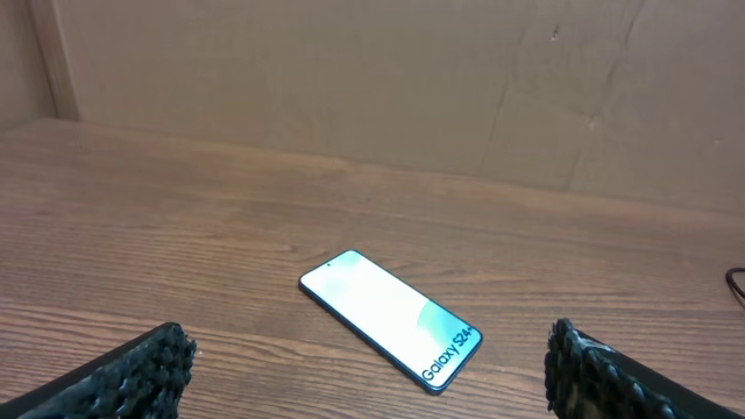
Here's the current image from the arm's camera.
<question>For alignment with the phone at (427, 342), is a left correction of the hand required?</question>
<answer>No</answer>
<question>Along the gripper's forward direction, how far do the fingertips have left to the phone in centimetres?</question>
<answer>Roughly 15.4 centimeters ahead of the tips.</answer>
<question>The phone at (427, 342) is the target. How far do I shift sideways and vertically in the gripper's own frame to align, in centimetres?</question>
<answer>Move the gripper 4.4 centimeters right and 15.6 centimeters down.</answer>
